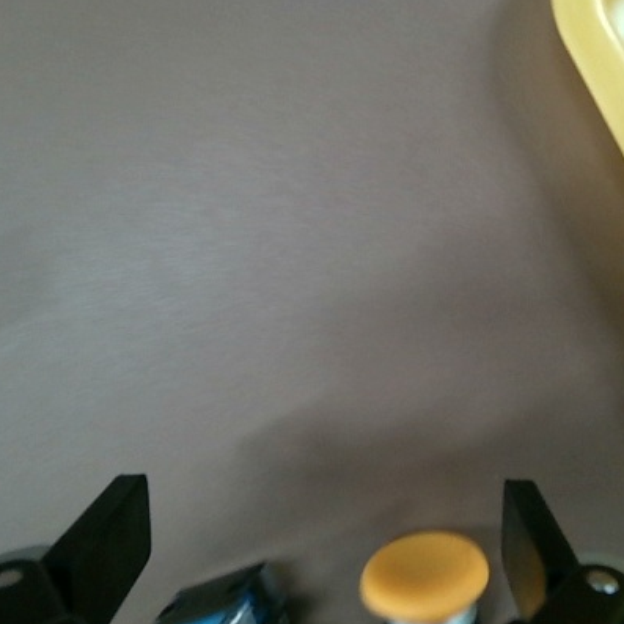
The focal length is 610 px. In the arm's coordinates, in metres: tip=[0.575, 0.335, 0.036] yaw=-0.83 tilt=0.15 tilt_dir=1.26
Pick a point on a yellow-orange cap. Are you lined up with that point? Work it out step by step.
Yellow-orange cap: at (423, 577)
Going straight down, the gripper lands at: (348, 453)
Error right in the picture ≈ 0.025 m
Error up in the picture ≈ -0.032 m
Picture right, in the arm's axes = (cos(yaw), sin(yaw)) = (cos(-0.83), sin(-0.83)) = (0.675, -0.738)
Picture up, in the arm's axes = (-sin(yaw), cos(yaw)) = (0.738, 0.675)
Move = error right · picture right + error up · picture up = 0.025 · (0.675, -0.738) + (-0.032) · (0.738, 0.675) = (-0.007, -0.040) m
Target = tip + move = (0.575, 0.335) + (-0.007, -0.040) = (0.568, 0.295) m
Length of the move = √((-0.007)² + (-0.040)²) = 0.041 m
Lined up (within 0.02 m)? 0.041 ≥ 0.02, so no
